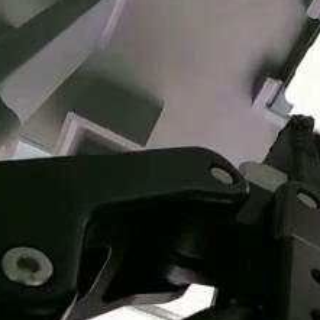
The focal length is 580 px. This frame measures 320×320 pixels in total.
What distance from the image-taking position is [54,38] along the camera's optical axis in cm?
17.7

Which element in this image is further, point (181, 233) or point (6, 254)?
point (181, 233)

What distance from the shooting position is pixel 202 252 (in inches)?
4.28

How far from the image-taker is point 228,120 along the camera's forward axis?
0.267 meters

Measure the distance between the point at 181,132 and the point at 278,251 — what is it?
182mm

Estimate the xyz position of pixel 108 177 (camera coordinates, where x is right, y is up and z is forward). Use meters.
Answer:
(-0.008, -0.003, 0.100)

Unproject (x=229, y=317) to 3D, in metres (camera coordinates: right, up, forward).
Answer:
(0.010, -0.023, 0.084)

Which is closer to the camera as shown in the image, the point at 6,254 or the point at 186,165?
the point at 6,254

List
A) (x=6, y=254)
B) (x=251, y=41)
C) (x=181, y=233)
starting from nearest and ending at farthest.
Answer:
(x=6, y=254) → (x=181, y=233) → (x=251, y=41)

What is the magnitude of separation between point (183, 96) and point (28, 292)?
0.656 feet

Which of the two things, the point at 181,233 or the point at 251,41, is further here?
the point at 251,41

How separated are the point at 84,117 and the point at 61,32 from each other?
0.193 feet

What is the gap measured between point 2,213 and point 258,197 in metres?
0.057

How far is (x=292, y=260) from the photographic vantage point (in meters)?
0.090

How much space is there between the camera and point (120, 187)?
9.9cm

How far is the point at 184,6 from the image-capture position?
0.246 meters

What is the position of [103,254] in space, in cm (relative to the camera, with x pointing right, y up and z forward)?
(-0.9, -1.6, 10.0)

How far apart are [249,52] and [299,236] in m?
0.160

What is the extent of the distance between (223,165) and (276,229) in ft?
0.064

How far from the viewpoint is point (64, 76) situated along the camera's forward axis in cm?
21.1

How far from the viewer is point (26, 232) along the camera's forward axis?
0.081 metres

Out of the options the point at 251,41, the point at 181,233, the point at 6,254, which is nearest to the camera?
the point at 6,254

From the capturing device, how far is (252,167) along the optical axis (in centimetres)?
13.5
